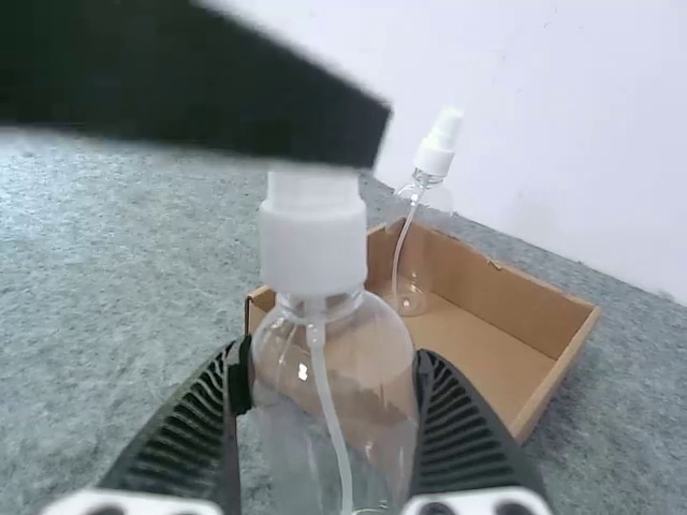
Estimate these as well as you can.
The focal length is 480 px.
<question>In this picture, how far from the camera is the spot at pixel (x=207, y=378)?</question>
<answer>4 inches.</answer>
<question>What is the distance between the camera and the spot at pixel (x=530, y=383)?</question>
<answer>12 inches.</answer>
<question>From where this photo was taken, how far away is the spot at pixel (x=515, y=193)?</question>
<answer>19 inches.</answer>
